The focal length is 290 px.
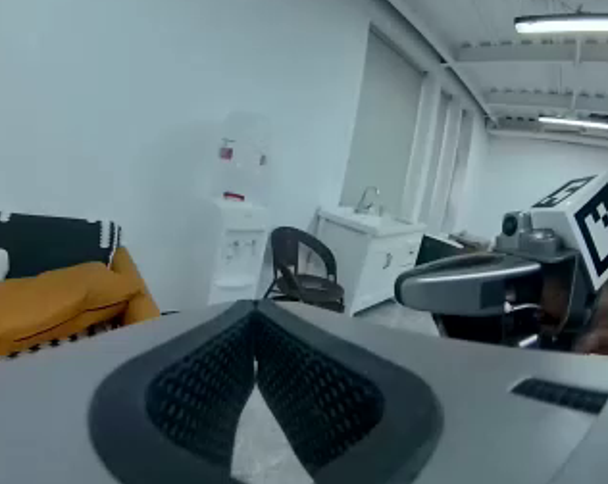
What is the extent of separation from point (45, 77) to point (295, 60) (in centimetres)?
148.3

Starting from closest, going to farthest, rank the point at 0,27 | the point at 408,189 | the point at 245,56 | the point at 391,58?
the point at 0,27 → the point at 245,56 → the point at 391,58 → the point at 408,189

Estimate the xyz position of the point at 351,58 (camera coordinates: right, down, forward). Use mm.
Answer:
(431, -1430, 2012)

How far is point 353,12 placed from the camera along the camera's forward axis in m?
1.877

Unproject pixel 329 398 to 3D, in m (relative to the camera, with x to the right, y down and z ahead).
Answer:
(0.008, 0.043, 0.081)

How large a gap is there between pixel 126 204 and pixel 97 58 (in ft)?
2.405

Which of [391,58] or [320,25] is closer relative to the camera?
[320,25]

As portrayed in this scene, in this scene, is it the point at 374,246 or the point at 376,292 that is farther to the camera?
the point at 376,292

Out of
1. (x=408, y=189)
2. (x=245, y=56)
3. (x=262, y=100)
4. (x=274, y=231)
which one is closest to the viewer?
(x=245, y=56)

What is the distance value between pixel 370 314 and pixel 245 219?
1544 mm

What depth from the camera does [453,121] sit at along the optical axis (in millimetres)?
4034

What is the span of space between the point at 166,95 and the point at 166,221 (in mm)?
683

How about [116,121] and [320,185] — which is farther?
[320,185]

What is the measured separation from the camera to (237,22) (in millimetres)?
1287

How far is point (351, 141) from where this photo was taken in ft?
7.573

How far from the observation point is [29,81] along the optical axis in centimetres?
75.0

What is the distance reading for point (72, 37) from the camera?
786 mm

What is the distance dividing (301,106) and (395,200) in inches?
79.83

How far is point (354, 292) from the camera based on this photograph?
7.063ft

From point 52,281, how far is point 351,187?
7.863ft

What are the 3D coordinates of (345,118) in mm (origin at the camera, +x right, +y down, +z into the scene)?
(354, -962, 2162)

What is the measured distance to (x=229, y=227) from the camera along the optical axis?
4.509ft

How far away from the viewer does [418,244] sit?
8.835 feet
